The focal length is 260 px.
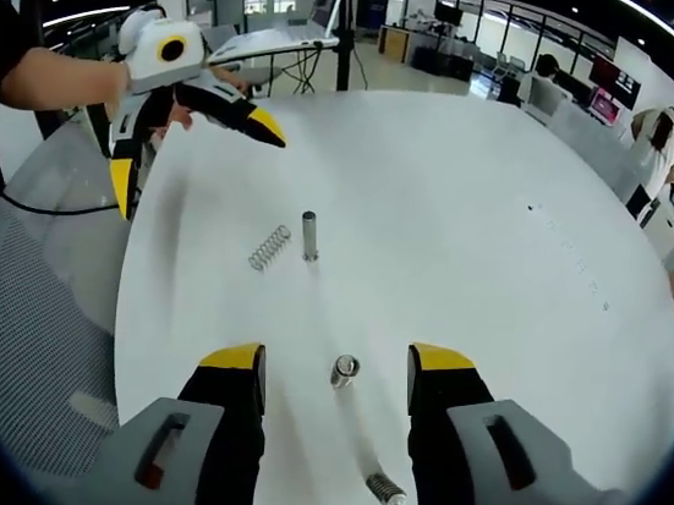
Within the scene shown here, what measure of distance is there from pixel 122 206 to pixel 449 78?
5.137 metres

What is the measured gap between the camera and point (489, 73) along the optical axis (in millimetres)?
3504

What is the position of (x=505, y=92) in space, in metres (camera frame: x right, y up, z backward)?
(2.751, 2.487, -2.891)

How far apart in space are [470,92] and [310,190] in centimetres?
436.2

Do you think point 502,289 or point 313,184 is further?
point 313,184

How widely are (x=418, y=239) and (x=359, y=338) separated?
13.4 cm

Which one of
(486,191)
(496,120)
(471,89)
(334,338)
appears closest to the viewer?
(334,338)

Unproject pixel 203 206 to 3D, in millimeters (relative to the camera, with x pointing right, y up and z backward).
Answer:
(-167, 57, -291)

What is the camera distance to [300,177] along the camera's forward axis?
33.4 centimetres

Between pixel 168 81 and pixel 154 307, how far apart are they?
0.213 metres

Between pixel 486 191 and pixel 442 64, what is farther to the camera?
pixel 442 64

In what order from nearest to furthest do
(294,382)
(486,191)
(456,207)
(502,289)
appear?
1. (294,382)
2. (502,289)
3. (456,207)
4. (486,191)

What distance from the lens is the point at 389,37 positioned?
353.0cm

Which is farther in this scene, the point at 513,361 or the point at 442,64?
the point at 442,64

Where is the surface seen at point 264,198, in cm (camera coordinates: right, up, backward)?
(-8.9, 6.6, -30.6)

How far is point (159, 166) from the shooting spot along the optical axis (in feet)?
1.129

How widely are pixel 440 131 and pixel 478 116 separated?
0.806ft

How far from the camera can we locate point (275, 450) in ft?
0.481

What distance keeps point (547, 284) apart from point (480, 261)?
0.112 m

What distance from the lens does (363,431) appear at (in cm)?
16.2

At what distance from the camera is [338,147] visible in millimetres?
390

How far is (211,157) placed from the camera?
361mm

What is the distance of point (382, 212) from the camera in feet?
0.995
